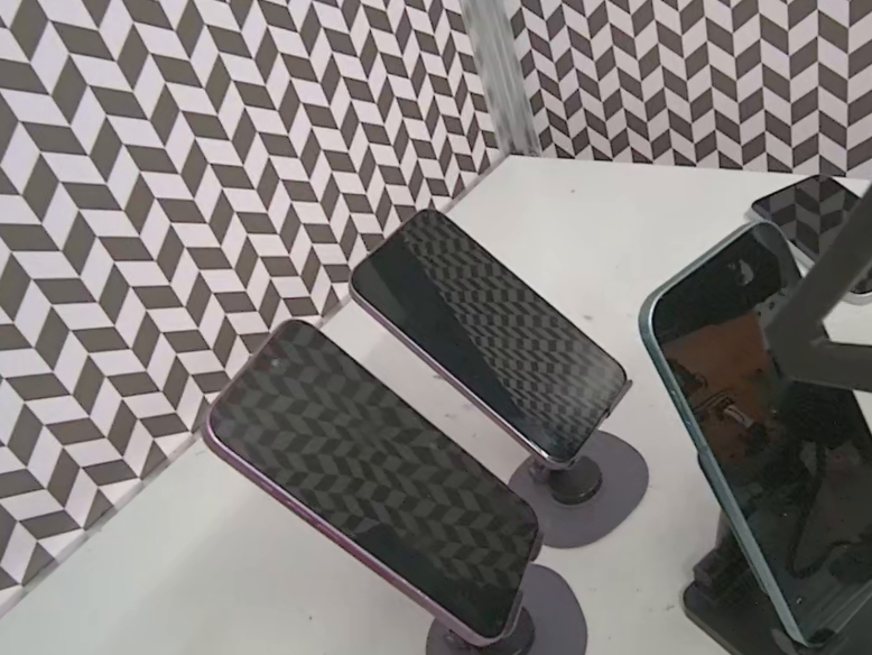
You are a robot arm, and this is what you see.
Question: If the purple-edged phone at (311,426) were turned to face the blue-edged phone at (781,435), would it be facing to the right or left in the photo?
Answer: right

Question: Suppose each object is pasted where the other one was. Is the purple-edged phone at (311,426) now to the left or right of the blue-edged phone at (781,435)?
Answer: right

